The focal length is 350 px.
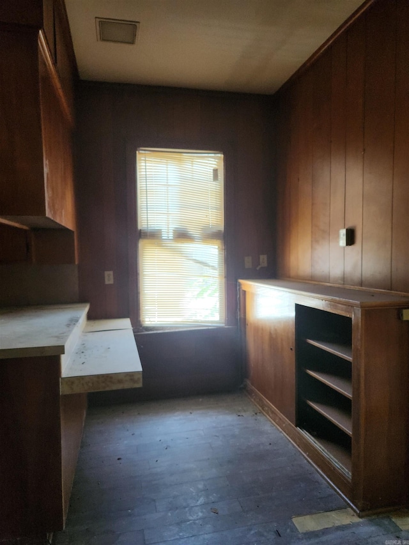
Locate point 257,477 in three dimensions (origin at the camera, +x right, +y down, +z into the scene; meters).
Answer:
(0.29, 1.12, 1.91)

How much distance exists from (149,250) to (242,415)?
60.1 inches

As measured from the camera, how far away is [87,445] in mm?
2256

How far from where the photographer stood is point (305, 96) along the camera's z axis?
2.68 m

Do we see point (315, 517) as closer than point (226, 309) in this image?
Yes

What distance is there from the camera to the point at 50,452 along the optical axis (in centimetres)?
150

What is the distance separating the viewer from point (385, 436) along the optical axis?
1.62 m

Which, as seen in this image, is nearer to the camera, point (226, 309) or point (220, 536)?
point (220, 536)

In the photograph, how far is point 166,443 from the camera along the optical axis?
2254 mm

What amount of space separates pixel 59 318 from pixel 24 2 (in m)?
1.55

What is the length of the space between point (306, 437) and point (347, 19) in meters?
2.55

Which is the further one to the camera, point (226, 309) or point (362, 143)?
point (226, 309)

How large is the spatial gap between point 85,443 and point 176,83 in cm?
281

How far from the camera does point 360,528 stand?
5.06 ft

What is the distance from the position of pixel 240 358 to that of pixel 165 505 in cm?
159

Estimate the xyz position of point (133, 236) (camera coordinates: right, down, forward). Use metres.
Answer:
(-0.60, -0.30, 2.94)

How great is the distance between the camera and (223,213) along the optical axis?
3107mm

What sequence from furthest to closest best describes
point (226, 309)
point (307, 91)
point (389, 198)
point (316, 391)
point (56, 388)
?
1. point (226, 309)
2. point (307, 91)
3. point (316, 391)
4. point (389, 198)
5. point (56, 388)

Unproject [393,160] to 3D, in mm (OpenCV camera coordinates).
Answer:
(995, -587, 1829)

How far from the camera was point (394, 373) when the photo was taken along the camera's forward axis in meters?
1.62

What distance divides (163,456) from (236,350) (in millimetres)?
1253

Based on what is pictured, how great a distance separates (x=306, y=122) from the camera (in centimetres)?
267

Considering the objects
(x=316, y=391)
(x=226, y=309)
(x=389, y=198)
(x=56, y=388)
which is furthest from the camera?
(x=226, y=309)
